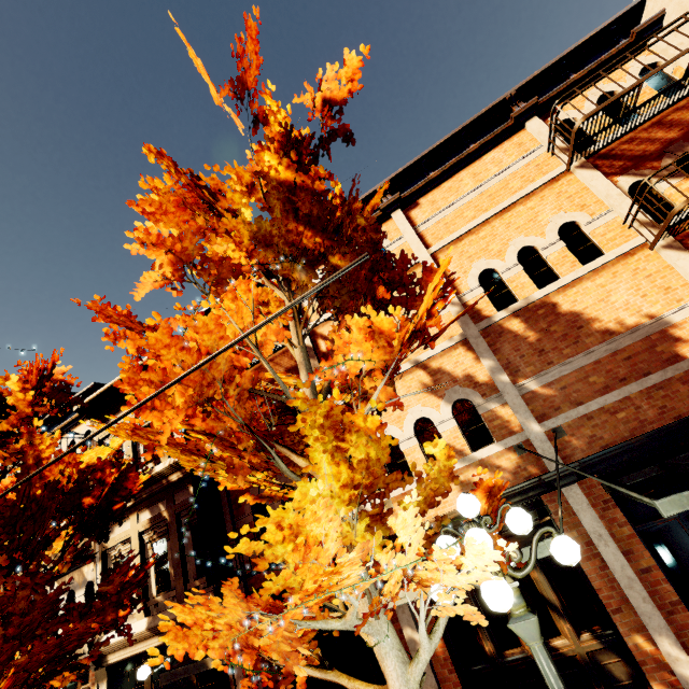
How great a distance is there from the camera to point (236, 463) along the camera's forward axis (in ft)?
12.5

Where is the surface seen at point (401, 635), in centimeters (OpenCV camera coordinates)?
(115, 594, 703)

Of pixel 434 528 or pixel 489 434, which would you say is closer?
pixel 434 528

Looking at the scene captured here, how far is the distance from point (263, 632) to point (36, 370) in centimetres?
959

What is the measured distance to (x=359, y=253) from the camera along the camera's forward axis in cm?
502

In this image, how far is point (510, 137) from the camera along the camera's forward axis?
9.14m

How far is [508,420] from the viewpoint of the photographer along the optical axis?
729 centimetres

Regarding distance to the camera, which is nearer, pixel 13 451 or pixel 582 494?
pixel 582 494

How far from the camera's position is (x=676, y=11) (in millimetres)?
8992

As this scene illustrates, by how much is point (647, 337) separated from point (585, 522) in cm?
370

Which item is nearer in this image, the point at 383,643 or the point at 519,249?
the point at 383,643

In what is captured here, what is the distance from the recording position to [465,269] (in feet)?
28.3

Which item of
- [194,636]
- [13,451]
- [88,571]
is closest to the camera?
[194,636]

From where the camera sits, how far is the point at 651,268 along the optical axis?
22.7 feet

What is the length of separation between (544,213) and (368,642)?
8.97 meters

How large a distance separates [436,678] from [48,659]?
6871mm

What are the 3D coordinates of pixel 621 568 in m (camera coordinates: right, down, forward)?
(4.66, 3.77, 5.79)

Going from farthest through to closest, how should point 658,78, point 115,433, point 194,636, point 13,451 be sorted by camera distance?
point 658,78, point 13,451, point 115,433, point 194,636

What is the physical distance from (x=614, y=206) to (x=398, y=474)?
305 inches

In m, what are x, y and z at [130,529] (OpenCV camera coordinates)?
(-6.64, 5.74, 10.71)

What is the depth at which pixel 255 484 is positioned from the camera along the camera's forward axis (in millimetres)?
5152

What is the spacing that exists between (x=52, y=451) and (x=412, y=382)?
27.0 ft

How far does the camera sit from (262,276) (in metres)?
5.10
